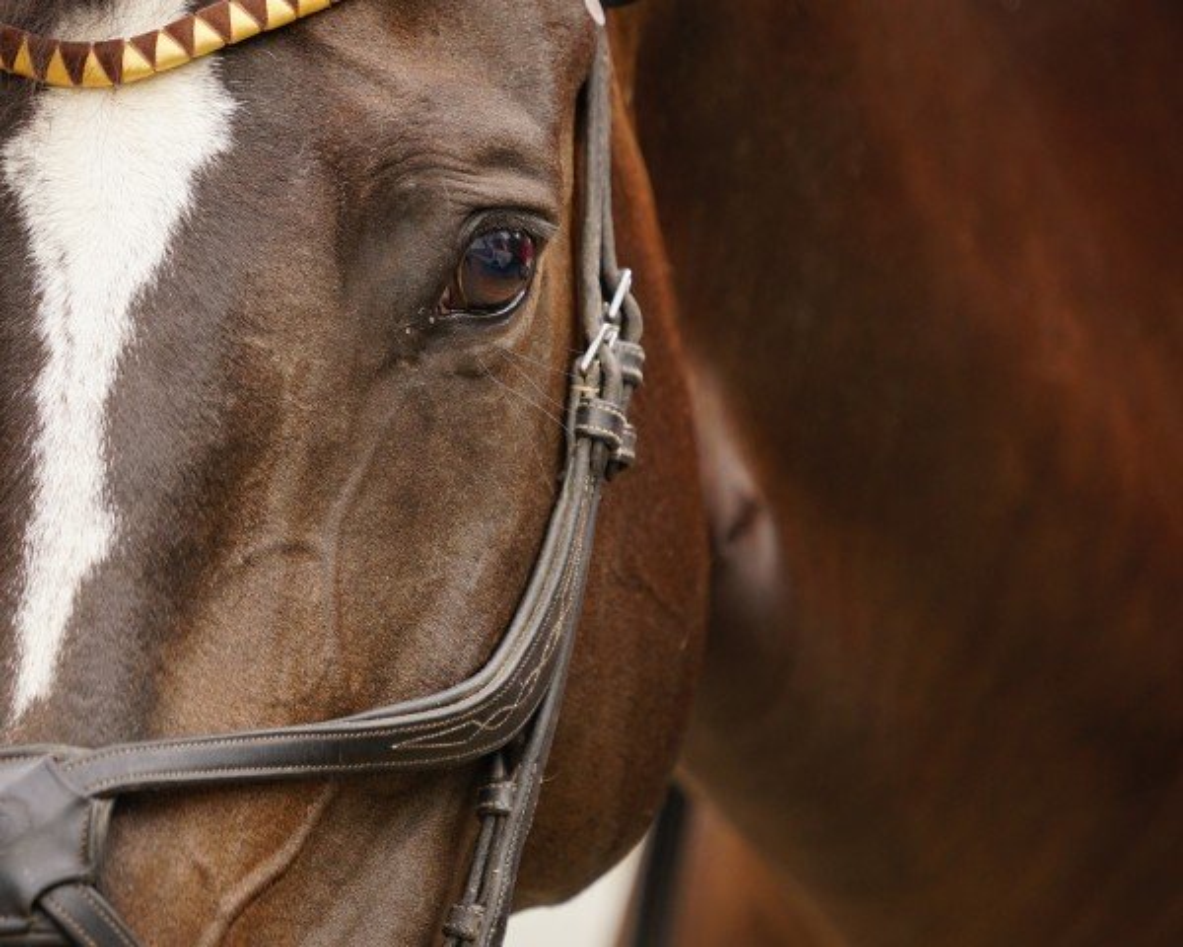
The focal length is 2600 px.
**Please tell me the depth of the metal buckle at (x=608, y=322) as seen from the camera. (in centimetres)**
Depth: 78.4 cm.

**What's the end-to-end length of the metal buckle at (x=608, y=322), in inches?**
That's around 1.3 in.

